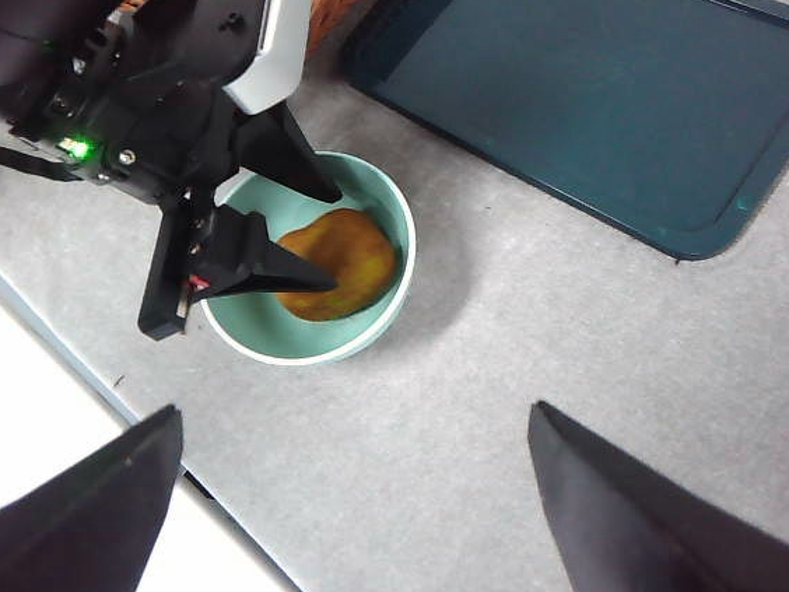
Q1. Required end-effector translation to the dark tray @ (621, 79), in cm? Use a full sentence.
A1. My fingers reach the dark tray once I move 15.7 cm right, 4.3 cm up and 28.6 cm forward.

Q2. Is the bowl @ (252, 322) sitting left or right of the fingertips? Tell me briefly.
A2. The bowl lies to the gripper's left.

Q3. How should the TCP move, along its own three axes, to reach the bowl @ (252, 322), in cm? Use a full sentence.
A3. Move the gripper 5.8 cm left, 8.1 cm down and 21.3 cm forward.

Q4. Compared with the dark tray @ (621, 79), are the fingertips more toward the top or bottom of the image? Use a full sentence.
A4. The fingertips are nearer the bottom of the image than the dark tray @ (621, 79).

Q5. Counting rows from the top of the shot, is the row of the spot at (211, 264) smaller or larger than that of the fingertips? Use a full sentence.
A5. The row number is smaller for the spot at (211, 264).

